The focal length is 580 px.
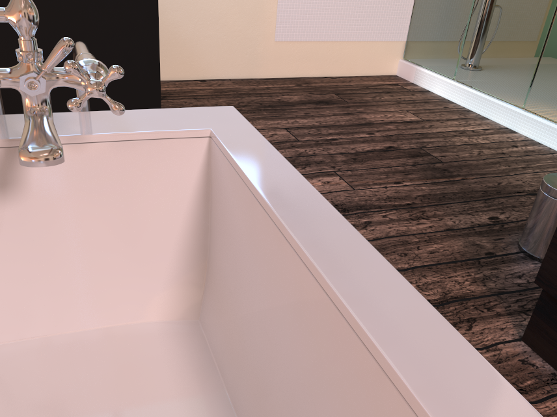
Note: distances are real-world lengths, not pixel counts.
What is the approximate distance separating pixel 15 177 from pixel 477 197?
2.04m

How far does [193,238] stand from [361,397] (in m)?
0.62

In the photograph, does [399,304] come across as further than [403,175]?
No

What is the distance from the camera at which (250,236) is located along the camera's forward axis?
2.99 ft

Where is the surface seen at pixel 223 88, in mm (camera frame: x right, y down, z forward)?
(-370, -811, 3887)

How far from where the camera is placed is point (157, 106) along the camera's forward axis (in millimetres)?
2884

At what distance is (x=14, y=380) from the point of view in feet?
3.22

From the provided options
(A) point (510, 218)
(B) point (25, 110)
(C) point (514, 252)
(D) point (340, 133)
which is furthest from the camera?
(D) point (340, 133)

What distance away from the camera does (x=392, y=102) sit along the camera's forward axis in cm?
383

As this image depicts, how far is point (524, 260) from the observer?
206cm

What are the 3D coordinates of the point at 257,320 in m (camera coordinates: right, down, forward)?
(-0.03, 0.18, 0.91)

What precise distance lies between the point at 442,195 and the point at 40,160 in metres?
2.08

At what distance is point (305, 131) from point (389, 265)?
2541mm

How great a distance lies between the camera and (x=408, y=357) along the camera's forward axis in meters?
0.55

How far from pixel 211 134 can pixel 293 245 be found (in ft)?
1.38

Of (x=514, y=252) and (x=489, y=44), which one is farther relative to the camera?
(x=489, y=44)

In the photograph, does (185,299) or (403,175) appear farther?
(403,175)

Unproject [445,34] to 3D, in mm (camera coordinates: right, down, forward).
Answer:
(1152, -1206, 4020)

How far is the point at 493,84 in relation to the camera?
3622mm

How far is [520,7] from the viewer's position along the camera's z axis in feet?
11.1

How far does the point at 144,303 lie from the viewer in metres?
1.14

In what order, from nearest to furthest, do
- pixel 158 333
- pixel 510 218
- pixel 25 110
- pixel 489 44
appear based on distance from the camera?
1. pixel 25 110
2. pixel 158 333
3. pixel 510 218
4. pixel 489 44

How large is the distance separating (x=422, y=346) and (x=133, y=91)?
2498mm
